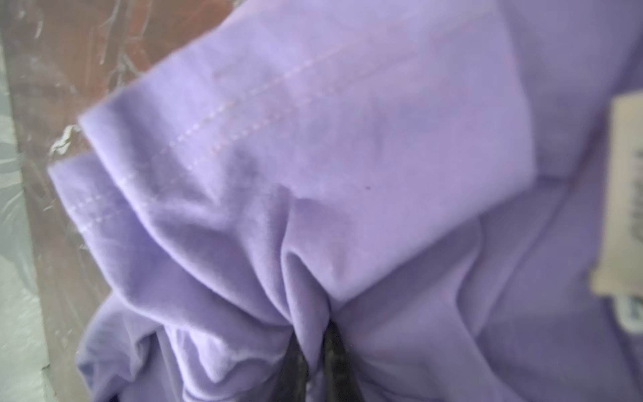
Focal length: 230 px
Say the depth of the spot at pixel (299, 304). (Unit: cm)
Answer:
Around 8.2 centimeters.
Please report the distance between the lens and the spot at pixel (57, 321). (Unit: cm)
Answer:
Around 37.7 centimeters.
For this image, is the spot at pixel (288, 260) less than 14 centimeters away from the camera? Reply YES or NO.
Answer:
YES.
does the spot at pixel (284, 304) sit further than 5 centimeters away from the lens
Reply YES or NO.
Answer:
YES.
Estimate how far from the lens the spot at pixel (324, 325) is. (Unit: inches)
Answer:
Around 3.4 inches.
